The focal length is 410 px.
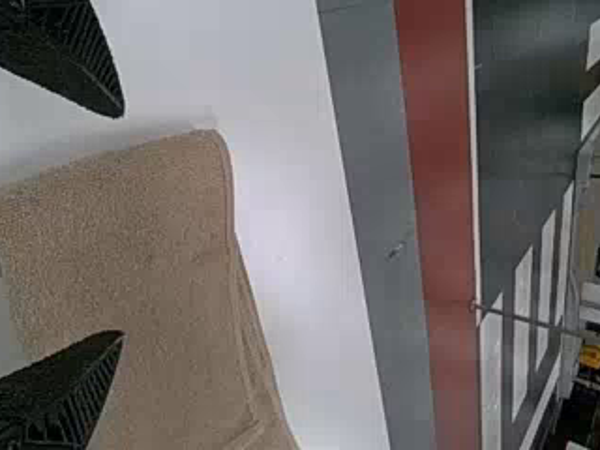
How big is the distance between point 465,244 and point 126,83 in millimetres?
3111

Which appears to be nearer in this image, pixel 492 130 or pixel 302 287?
pixel 302 287

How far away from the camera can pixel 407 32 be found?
6.751ft

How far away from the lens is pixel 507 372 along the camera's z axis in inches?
181.38

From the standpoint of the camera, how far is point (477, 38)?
271.1 centimetres

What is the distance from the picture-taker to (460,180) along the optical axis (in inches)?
111.29

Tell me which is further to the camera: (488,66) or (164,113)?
(488,66)

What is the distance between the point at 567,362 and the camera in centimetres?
727.4

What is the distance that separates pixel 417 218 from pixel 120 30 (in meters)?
2.29

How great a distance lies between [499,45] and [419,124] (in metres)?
1.35

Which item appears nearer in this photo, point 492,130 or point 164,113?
point 164,113

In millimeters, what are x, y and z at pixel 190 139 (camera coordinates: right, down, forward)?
(-92, -71, 336)

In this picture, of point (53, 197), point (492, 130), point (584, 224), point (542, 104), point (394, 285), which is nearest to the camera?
point (53, 197)

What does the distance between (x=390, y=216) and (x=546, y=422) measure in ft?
22.56

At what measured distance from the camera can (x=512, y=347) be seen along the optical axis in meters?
4.63

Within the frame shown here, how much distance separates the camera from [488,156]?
10.405ft

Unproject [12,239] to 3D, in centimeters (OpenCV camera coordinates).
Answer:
(-18.7, 0.9, 25.6)

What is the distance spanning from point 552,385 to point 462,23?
6.70m

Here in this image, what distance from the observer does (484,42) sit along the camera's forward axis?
9.217 feet

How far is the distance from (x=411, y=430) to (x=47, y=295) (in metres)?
3.04

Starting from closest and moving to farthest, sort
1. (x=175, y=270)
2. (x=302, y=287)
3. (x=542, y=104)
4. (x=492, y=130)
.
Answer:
(x=175, y=270), (x=302, y=287), (x=492, y=130), (x=542, y=104)

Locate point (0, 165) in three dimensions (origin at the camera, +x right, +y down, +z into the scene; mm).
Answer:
(-191, -38, 251)

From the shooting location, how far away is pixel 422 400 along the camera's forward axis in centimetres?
289.2
